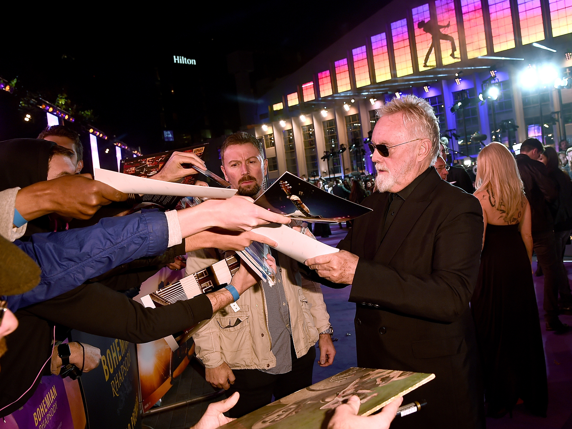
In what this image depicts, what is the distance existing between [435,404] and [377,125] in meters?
1.38

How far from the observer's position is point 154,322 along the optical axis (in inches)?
57.4

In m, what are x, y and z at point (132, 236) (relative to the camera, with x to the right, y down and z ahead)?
(-0.46, 0.07, 1.14)

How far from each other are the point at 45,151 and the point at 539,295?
21.6 ft

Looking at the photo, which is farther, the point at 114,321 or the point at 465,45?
the point at 465,45

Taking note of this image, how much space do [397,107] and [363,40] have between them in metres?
29.1

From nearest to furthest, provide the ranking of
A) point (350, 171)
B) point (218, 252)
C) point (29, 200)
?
point (29, 200) < point (218, 252) < point (350, 171)

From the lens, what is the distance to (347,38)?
1130 inches

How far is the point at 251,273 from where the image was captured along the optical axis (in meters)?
2.00

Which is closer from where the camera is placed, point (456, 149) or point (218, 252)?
point (218, 252)

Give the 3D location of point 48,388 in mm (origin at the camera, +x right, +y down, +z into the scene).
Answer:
(-1100, 808, 1760)

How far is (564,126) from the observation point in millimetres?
19745

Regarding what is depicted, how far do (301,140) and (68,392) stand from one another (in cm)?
3309

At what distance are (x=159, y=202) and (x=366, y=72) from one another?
96.2ft

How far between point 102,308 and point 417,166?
1579 millimetres

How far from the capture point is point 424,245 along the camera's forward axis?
68.7 inches

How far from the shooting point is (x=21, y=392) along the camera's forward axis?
1401mm

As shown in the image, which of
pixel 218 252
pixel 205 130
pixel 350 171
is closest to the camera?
pixel 218 252

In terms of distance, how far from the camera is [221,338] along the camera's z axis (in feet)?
7.35

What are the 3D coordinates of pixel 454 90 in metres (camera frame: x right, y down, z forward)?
(10.72, -7.92, 24.68)

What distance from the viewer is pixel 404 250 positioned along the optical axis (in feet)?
5.83

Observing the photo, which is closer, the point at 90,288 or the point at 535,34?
the point at 90,288

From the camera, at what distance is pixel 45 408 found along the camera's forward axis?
1.68 meters
